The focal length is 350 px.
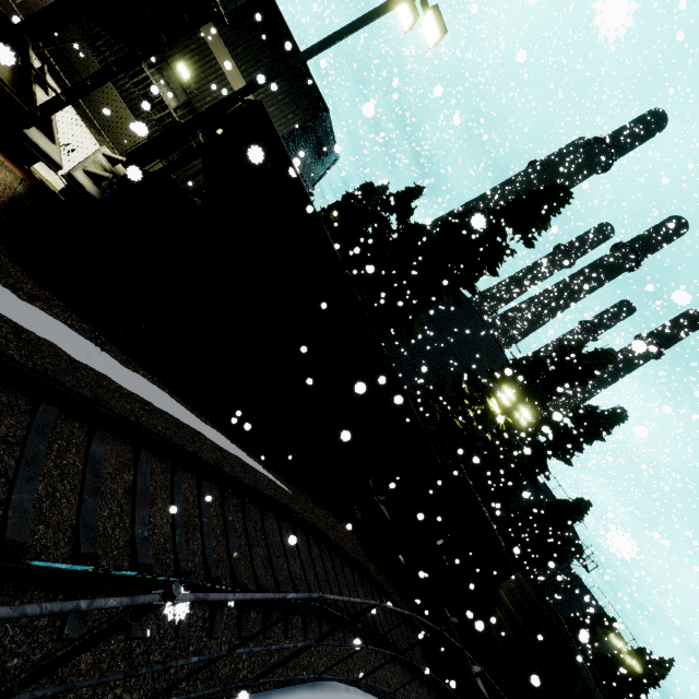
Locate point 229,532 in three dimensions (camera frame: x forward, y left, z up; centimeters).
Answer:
(623, 213, -326)

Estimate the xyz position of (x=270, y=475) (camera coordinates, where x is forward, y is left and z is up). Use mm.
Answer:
(9781, 2216, -3530)

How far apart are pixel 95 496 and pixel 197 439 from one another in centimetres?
305

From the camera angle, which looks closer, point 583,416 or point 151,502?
point 151,502

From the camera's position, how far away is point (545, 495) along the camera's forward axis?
3434 centimetres

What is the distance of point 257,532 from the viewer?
23.7 ft

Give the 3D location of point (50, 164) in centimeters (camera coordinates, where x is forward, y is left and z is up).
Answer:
(471, 403, 250)

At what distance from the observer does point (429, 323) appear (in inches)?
1025

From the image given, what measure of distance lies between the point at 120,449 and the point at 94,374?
138 cm

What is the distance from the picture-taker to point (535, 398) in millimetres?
19812

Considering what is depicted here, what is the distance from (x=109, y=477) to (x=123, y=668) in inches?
81.2

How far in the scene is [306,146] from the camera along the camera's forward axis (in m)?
16.8

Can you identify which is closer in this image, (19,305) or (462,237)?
(19,305)

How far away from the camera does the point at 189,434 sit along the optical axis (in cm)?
706

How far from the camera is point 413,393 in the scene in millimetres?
25422

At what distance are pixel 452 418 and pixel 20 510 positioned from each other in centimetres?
1946

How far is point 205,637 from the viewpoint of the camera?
15.1 feet

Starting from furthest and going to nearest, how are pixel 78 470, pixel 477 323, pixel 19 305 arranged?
pixel 477 323 → pixel 19 305 → pixel 78 470

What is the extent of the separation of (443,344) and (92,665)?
961 inches

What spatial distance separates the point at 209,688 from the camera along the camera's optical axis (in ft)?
14.1

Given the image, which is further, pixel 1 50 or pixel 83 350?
pixel 83 350

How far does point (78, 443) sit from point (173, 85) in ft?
43.7

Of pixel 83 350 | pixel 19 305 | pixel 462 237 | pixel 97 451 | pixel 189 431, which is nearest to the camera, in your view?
pixel 97 451
